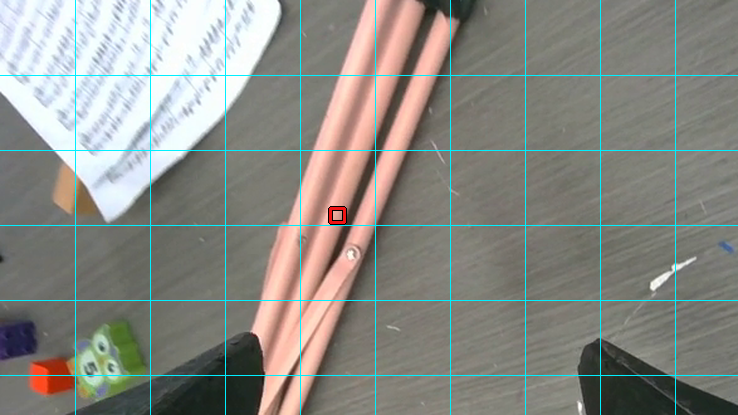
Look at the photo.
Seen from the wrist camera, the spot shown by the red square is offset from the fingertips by 5.2 cm to the left.
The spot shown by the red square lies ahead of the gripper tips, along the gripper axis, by 15.5 cm.
